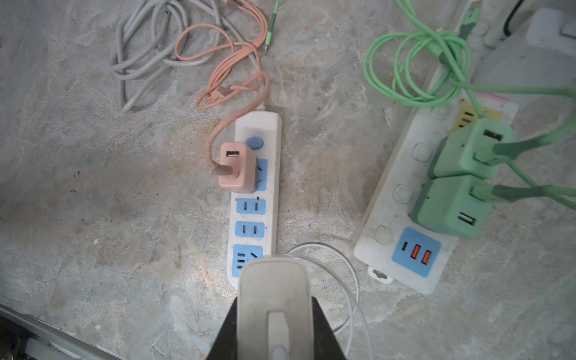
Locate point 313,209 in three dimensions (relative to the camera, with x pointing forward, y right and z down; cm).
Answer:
(24.6, 4.2, 2.2)

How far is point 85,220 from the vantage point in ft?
1.00

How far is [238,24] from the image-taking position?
288mm

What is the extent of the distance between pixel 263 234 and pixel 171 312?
6.64 inches

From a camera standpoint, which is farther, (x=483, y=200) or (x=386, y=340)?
(x=386, y=340)

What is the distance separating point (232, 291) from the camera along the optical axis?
0.26 m

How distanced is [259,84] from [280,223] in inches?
6.35

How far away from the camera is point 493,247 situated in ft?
0.69

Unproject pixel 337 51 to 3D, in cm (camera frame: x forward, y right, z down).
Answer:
(25.7, 7.5, -16.5)

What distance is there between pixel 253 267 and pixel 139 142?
12.03 inches

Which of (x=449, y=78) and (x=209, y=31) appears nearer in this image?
(x=449, y=78)

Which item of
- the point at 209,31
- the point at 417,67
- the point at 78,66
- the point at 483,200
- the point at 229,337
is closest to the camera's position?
the point at 229,337

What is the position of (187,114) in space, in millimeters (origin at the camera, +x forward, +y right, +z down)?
(289, -130, -102)

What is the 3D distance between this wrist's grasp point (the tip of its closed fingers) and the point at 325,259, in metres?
0.16

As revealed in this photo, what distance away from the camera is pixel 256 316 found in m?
0.08

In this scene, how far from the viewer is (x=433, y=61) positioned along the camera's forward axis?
23.2 cm

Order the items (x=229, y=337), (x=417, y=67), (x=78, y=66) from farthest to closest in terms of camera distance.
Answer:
(x=78, y=66), (x=417, y=67), (x=229, y=337)

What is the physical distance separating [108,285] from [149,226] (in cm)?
10.0

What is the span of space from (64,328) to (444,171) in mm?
518

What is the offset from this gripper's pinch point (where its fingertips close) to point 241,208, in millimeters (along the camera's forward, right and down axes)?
(136, -43, -32)

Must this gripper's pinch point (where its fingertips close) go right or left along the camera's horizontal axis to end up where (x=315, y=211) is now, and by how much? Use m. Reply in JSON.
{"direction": "right", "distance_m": 0.044}

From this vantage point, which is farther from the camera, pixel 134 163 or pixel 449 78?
pixel 134 163

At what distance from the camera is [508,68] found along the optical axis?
0.17 m

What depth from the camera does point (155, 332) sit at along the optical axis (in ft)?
0.89

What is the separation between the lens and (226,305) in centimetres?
25.6

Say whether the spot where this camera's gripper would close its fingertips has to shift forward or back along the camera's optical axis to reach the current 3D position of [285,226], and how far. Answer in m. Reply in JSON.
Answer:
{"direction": "forward", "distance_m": 0.156}

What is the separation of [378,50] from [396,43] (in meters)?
0.02
